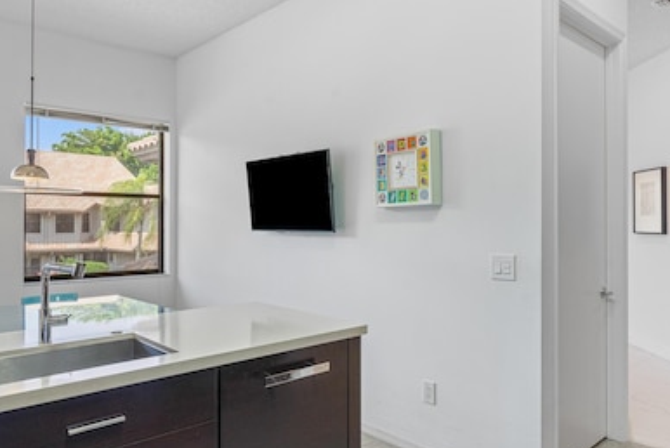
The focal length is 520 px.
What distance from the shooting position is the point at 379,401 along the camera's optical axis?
10.3 ft

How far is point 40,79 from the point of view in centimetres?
426

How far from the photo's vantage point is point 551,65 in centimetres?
242

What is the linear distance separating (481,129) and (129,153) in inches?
140

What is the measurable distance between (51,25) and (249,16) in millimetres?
1652

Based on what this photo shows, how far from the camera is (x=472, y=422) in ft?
8.64

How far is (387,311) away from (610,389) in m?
1.38

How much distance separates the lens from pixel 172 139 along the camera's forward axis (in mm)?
5071

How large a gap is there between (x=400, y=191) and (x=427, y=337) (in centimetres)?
82

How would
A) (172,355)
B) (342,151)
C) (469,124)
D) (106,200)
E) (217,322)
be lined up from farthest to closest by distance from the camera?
1. (106,200)
2. (342,151)
3. (469,124)
4. (217,322)
5. (172,355)

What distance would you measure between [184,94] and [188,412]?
3.98 metres

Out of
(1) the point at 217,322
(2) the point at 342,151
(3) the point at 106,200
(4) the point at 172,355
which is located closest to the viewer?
(4) the point at 172,355

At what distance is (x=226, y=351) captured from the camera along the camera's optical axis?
1656 mm

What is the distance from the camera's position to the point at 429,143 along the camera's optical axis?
108 inches

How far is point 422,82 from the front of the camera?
2.87 meters

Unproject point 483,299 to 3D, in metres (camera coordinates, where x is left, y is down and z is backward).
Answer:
(-0.74, 0.38, -2.60)

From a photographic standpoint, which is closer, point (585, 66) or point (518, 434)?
point (518, 434)

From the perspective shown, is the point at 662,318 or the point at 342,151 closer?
the point at 342,151

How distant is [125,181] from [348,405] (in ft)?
12.1

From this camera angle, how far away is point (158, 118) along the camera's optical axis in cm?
498

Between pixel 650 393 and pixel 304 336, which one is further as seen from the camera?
pixel 650 393

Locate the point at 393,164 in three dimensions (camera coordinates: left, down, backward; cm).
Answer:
(-33, -34, -296)

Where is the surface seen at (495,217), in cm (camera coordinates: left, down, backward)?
(-78, -3, -255)
